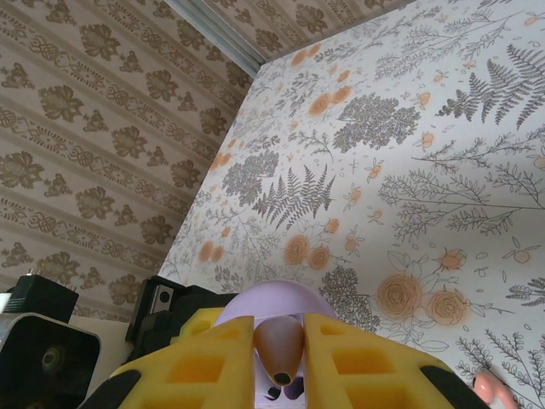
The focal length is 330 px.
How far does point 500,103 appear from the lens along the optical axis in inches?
11.86

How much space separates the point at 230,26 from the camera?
2.479 feet

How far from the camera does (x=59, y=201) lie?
2.049 ft

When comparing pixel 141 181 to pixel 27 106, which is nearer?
pixel 27 106

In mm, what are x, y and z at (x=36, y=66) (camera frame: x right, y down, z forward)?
(-424, -244, 584)

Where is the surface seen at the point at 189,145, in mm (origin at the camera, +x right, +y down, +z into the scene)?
(-196, -135, 763)

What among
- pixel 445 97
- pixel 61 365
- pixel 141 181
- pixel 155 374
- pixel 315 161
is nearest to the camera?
pixel 155 374

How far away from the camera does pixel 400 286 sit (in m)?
0.293

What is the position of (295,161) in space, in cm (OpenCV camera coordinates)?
(3.0, -6.4, 49.6)

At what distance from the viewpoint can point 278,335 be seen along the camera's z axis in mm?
81

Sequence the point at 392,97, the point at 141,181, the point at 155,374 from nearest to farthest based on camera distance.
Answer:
1. the point at 155,374
2. the point at 392,97
3. the point at 141,181

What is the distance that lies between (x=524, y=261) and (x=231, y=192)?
44.8 centimetres

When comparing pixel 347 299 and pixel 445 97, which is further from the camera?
pixel 445 97

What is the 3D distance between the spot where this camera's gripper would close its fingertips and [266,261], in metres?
0.352

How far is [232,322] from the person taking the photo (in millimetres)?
85

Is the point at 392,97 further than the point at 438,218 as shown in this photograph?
Yes

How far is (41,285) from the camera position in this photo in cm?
12.7

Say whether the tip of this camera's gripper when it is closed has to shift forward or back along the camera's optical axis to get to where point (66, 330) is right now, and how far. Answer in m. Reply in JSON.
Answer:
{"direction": "forward", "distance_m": 0.031}

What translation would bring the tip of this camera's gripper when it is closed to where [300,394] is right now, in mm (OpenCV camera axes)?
(7, 24, 11)

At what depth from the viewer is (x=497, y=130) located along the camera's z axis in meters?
0.292

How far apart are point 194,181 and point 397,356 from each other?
2.456 feet

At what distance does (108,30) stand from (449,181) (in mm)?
673

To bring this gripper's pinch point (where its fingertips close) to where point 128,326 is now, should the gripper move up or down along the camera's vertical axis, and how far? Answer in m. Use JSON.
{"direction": "down", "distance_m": 0.028}

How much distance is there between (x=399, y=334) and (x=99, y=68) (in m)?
0.687

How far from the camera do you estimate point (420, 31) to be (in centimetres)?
42.5

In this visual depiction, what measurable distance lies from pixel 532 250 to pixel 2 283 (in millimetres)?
762

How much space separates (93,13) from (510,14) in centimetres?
67.6
